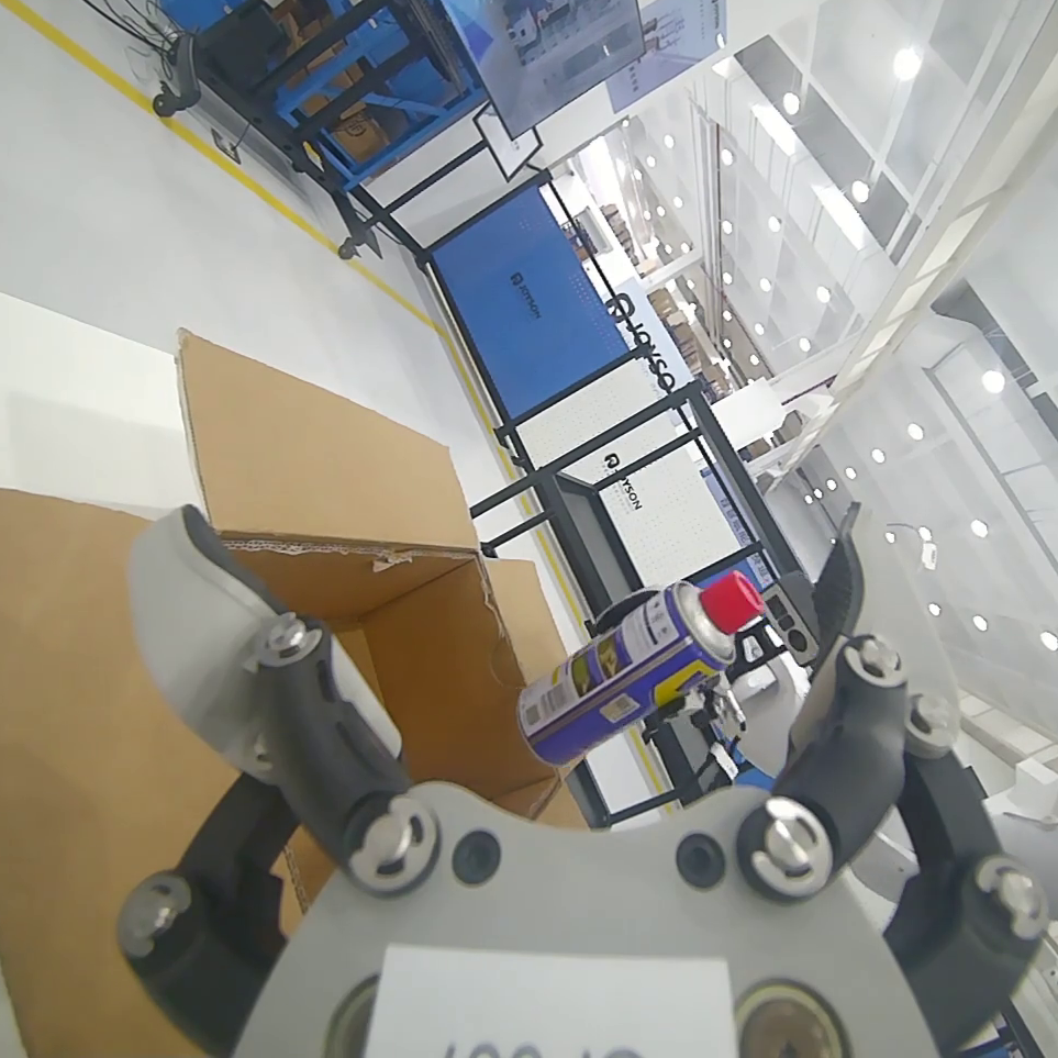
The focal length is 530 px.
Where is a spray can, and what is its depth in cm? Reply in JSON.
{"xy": [638, 672], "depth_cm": 34.1}
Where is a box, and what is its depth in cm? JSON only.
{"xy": [71, 687], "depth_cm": 15.6}
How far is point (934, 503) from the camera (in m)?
5.81
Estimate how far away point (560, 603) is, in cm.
302.1
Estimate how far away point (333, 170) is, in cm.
270.4
